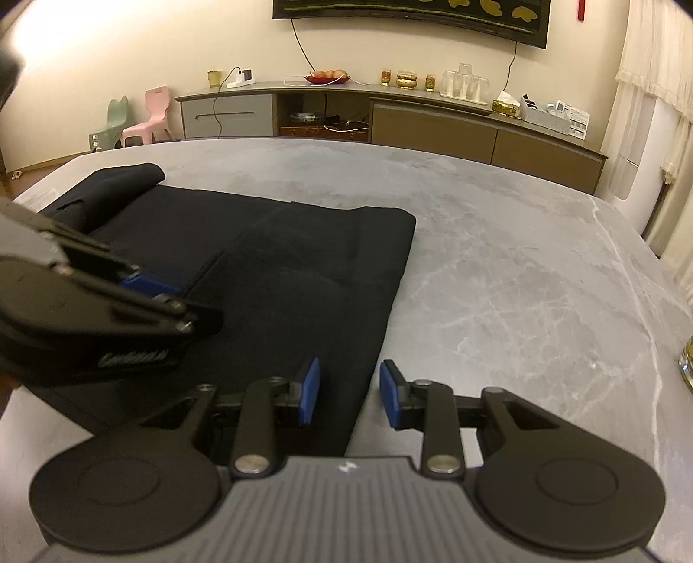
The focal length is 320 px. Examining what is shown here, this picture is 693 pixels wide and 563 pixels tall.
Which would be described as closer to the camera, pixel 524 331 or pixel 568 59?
pixel 524 331

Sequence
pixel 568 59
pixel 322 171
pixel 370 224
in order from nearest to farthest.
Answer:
pixel 370 224, pixel 322 171, pixel 568 59

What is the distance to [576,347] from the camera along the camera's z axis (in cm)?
19.5

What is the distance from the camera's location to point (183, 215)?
30.3 centimetres

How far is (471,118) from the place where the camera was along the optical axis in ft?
4.338

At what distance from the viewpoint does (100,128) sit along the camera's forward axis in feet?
6.862

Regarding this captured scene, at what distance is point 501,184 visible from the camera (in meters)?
0.419

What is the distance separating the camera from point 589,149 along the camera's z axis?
1.237m

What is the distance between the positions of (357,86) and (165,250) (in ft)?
5.372

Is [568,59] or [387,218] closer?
[387,218]

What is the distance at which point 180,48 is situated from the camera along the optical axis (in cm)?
158.1

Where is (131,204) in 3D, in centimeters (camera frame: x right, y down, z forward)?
(-26.3, -10.8, 32.6)

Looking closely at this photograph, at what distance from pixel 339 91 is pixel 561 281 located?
1.590 m

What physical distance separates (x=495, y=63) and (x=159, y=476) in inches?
82.37

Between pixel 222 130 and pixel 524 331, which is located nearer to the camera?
pixel 524 331

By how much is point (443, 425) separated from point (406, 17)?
193.8 centimetres

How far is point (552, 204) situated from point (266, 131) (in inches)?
62.29

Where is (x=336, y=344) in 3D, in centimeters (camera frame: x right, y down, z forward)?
(-0.4, 2.6, 15.9)

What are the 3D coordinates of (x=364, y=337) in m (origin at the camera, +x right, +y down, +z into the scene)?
(0.010, 0.023, 0.163)

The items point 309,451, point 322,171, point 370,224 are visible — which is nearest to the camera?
point 309,451

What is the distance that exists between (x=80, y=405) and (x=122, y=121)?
9.690ft

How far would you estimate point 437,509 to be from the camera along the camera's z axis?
0.154 ft

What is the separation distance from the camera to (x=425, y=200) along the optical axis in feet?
1.157
